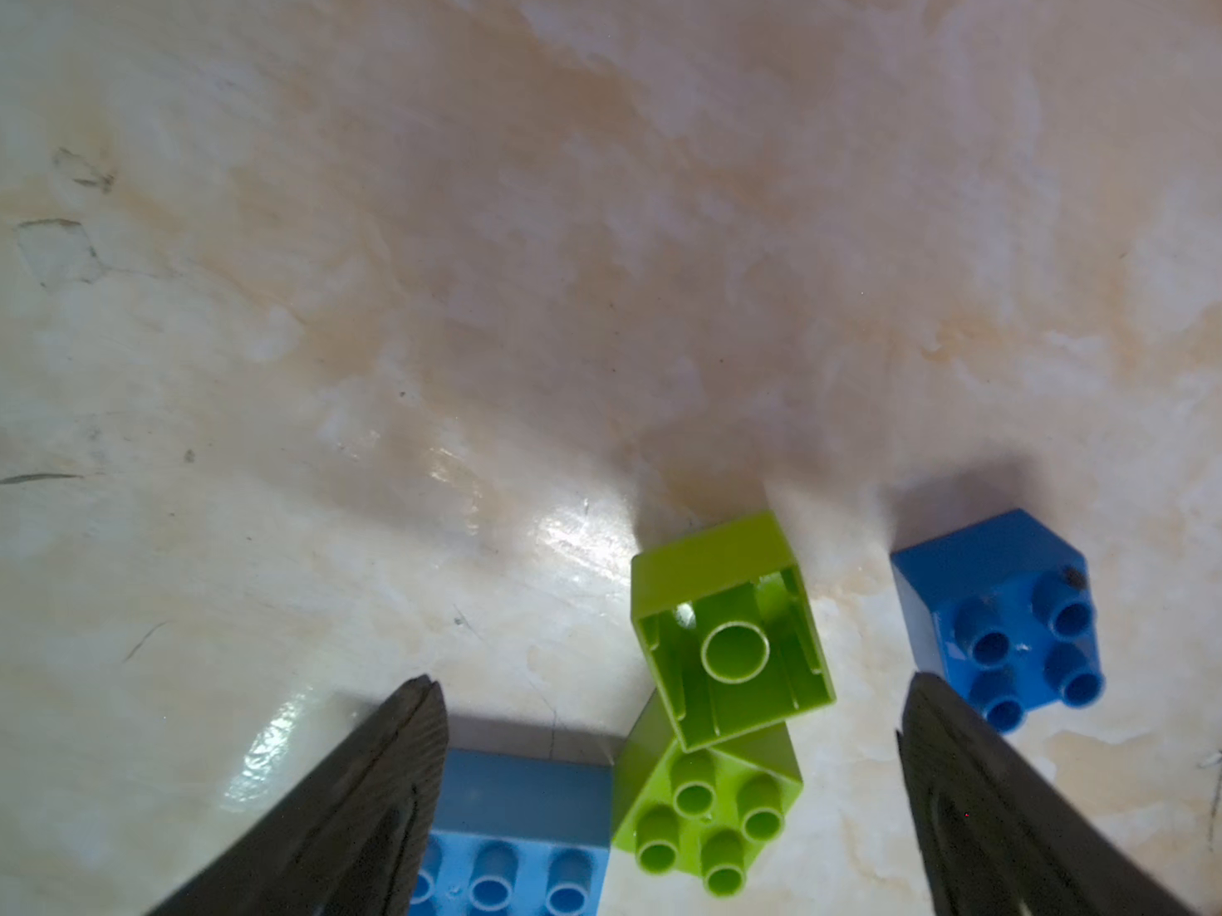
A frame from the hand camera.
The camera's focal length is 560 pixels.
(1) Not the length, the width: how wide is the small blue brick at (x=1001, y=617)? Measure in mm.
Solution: roughly 30 mm
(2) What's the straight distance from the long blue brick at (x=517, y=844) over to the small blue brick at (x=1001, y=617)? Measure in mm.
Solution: roughly 110 mm
